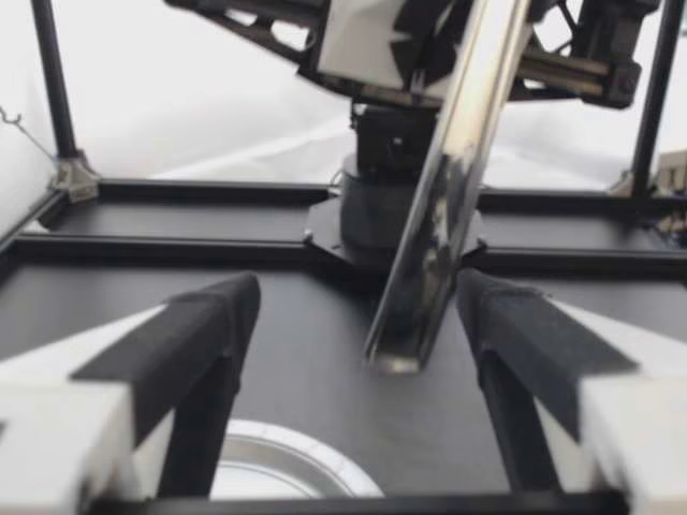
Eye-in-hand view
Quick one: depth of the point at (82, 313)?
64.1 cm
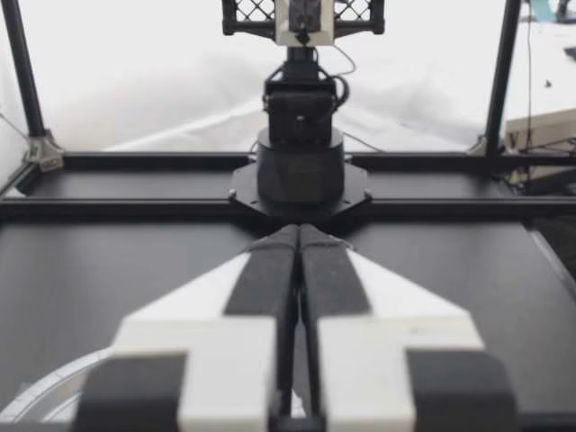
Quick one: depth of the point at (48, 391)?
48.6 cm
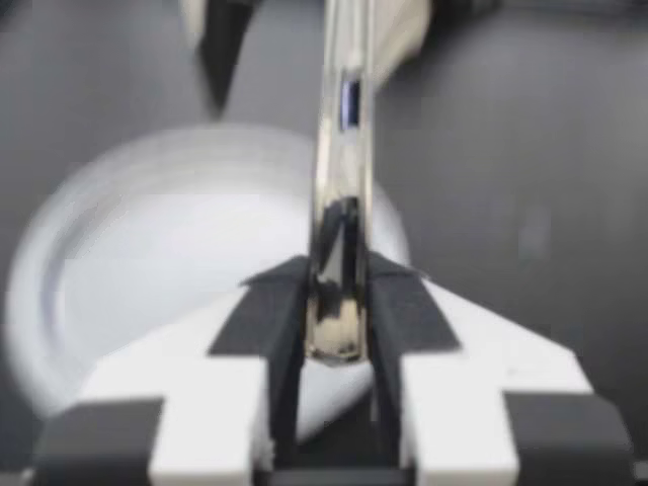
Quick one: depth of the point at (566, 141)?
44.8 cm
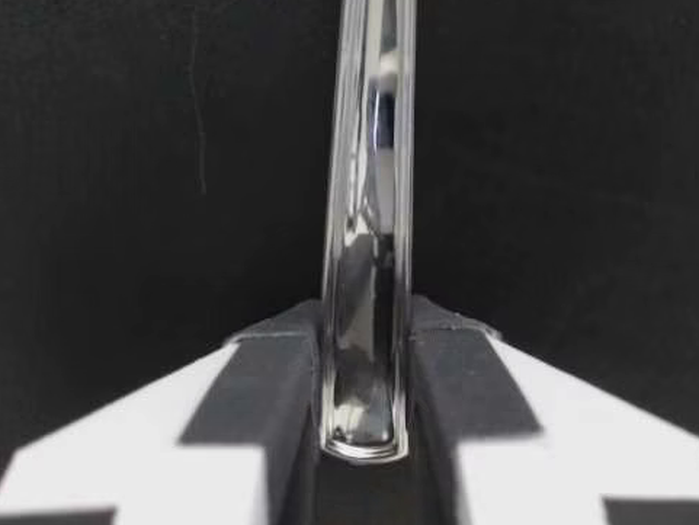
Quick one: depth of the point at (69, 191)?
13.2 cm
